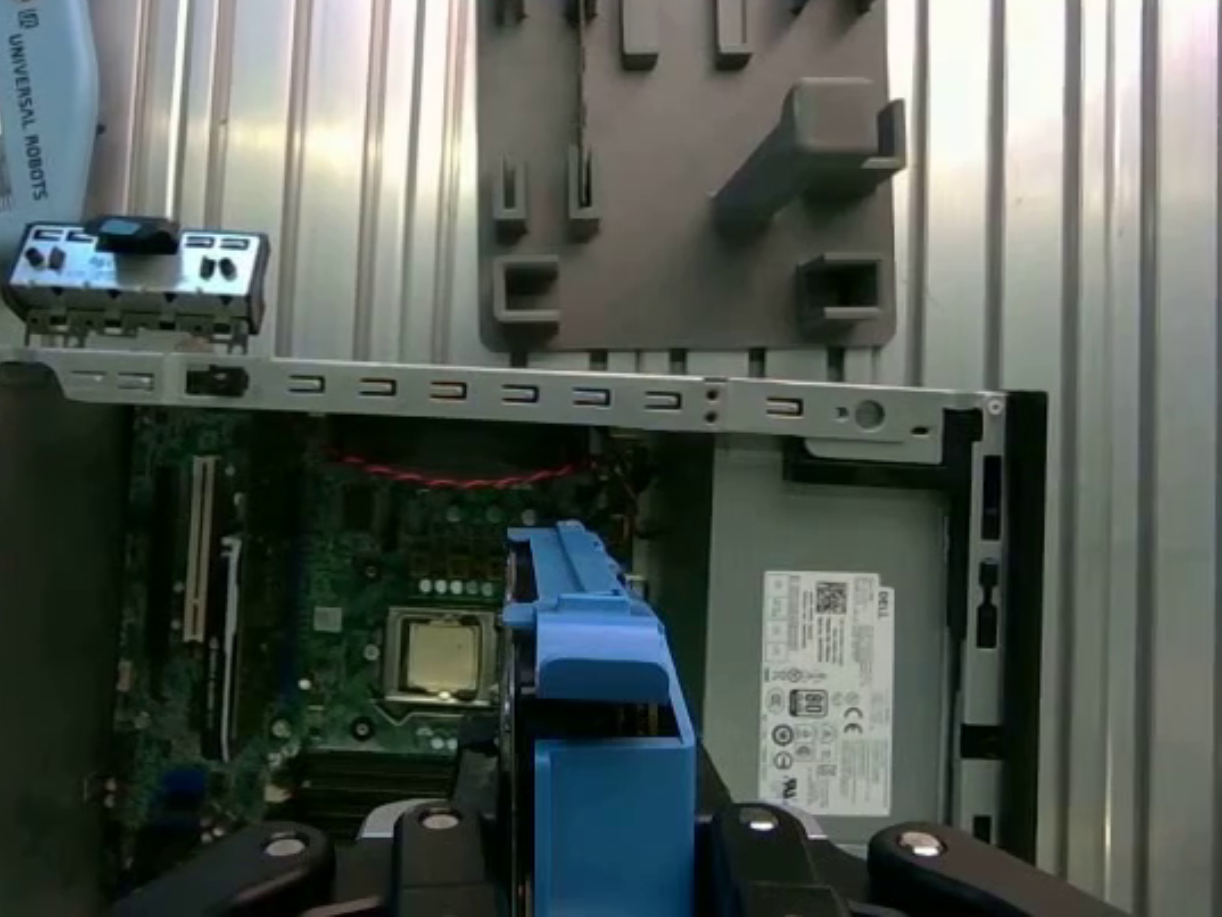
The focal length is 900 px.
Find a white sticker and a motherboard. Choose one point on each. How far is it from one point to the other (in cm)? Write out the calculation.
White sticker: pixel (827, 717), depth: about 28.7 cm
Motherboard: pixel (315, 563), depth: about 42.7 cm
Difference across the image: about 19.9 cm
Depth difference = 42.7 - 28.7 = 14.0 cm
Straight-line distance = sqrt(difference across the image^2 + depth difference^2) = sqrt(19.9^2 + 14.0^2) = 24.3 cm
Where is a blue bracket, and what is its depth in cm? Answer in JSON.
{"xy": [613, 797], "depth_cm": 11.3}
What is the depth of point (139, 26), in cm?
45.8
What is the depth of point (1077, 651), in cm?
44.6
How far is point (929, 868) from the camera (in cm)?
9.9
